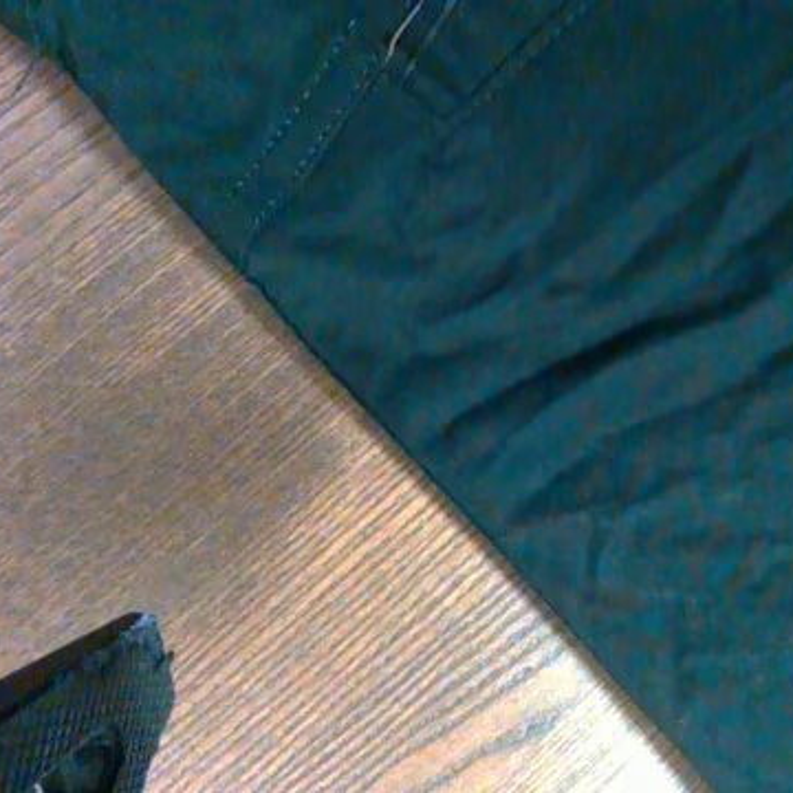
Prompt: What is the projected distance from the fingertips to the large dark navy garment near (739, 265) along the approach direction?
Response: Roughly 13.1 cm.

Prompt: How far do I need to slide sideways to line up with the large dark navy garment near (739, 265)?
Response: Right by 6.8 cm.

